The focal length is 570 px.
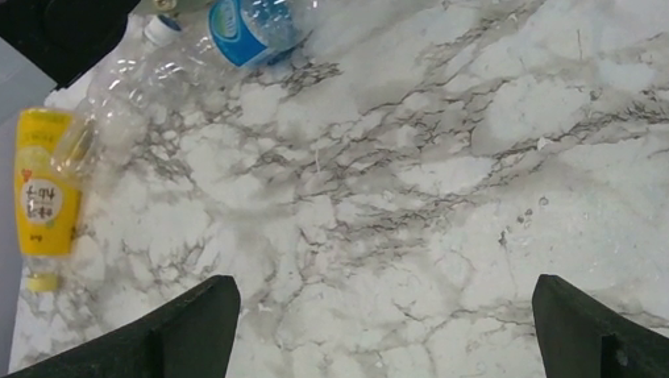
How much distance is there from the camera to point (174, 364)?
0.364 feet

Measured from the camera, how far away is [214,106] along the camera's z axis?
1.925ft

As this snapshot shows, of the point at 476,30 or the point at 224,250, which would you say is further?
the point at 224,250

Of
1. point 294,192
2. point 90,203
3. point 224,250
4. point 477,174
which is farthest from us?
point 90,203

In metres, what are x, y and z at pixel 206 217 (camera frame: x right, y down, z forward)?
(-0.121, 0.028, 0.569)

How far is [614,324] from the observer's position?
0.098m

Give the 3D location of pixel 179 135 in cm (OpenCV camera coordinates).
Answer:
(-15.8, -5.5, 62.0)

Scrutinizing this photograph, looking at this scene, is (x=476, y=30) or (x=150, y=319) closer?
(x=150, y=319)

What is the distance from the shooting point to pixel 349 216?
448mm

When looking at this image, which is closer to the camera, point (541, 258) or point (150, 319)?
point (150, 319)

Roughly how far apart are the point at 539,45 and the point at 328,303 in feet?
0.807

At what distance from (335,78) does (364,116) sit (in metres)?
0.050

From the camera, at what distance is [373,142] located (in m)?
0.443

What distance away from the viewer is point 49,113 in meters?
0.696

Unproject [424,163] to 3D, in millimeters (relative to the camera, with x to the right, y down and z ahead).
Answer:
(66, -18, 408)

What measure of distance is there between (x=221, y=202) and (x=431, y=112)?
0.778 ft

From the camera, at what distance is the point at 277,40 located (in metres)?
0.476

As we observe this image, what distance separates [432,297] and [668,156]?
17.5 cm

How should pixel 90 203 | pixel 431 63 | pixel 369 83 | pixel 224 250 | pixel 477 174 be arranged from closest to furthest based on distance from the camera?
pixel 477 174
pixel 431 63
pixel 369 83
pixel 224 250
pixel 90 203

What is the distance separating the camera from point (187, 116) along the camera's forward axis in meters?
0.614

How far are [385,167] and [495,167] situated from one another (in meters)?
0.092

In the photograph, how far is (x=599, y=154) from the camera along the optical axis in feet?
1.063

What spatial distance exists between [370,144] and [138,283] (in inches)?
12.96
